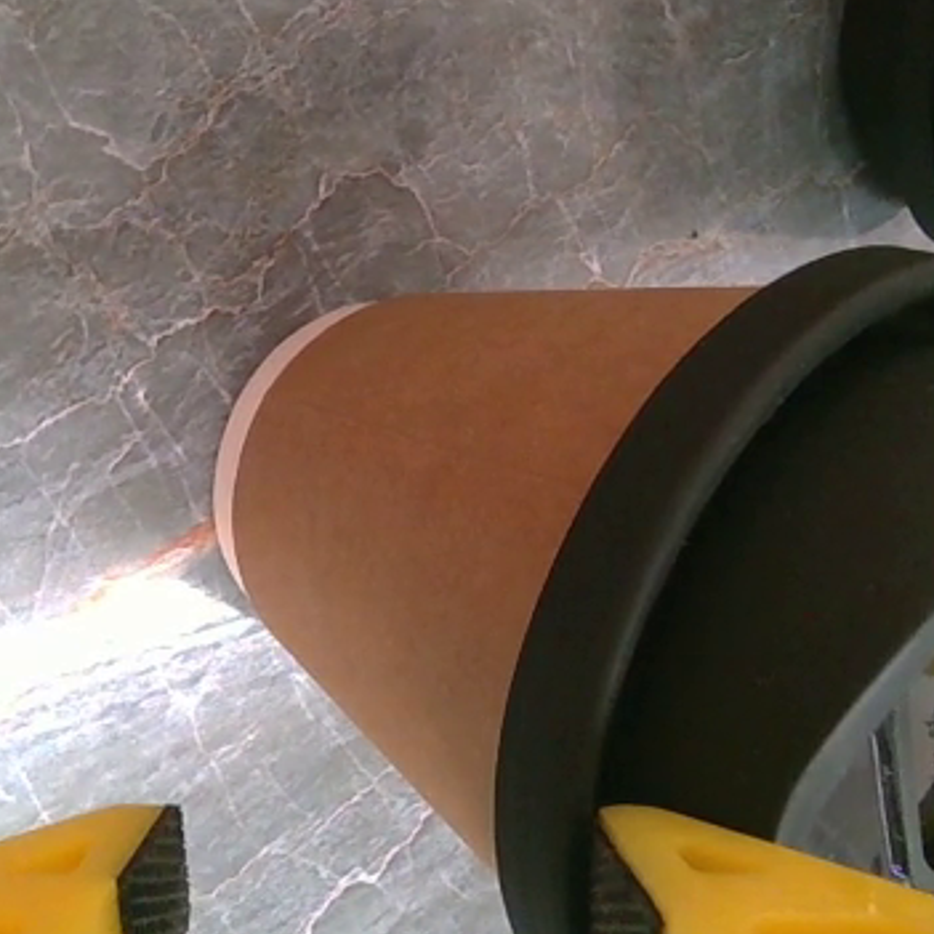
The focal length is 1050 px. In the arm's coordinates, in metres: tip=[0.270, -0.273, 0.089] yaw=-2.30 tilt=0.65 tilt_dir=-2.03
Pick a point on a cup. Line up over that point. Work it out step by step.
Cup: at (432, 528)
Where the gripper would land: (65, 579)
Gap right in the image ≈ 0.016 m
Gap up in the image ≈ 0.024 m
Image right, in the arm's axes = (cos(yaw), sin(yaw)) = (cos(-2.30), sin(-2.30)) = (-0.666, -0.746)
Image up, in the arm's axes = (-sin(yaw), cos(yaw)) = (0.746, -0.666)
Move = gap right × image right + gap up × image up = 0.016 × (-0.666, -0.746) + 0.024 × (0.746, -0.666) = (0.007, -0.028) m
New position = tip + move = (0.270, -0.273) + (0.007, -0.028) = (0.277, -0.301) m
Length of the move = √(0.007² + (-0.028)²) = 0.029 m
Lined up already (within 0.02 m)? 0.029 ≥ 0.02, so no
